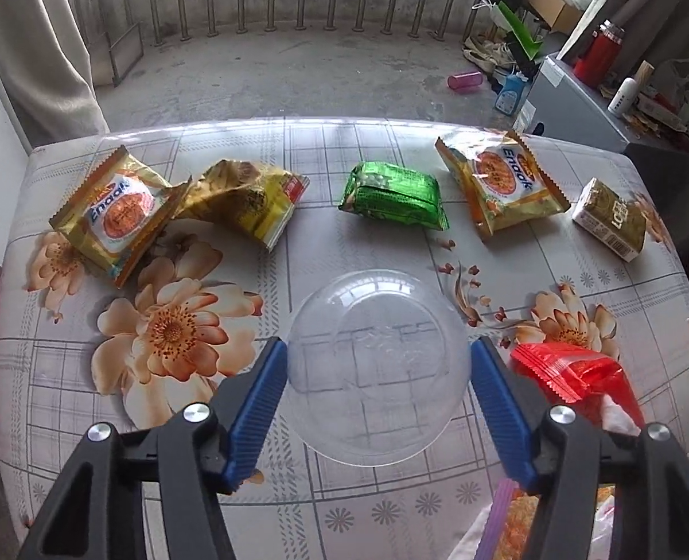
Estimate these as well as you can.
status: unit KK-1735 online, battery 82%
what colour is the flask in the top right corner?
Red
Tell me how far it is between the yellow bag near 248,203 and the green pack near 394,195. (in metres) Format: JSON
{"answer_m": 0.098}
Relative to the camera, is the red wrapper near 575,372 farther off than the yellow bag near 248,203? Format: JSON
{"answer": false}
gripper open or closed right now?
It's open, with the fingers spread either side of a clear round object.
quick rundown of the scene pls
A table with a floral, checked cloth has several snack packets along its far side and a clear plastic dome between the gripper fingers. There's a red wrapper and another snack packet at the lower right. Behind the table are a concrete floor, a railing and some clutter on the right.
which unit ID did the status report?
KK-1735
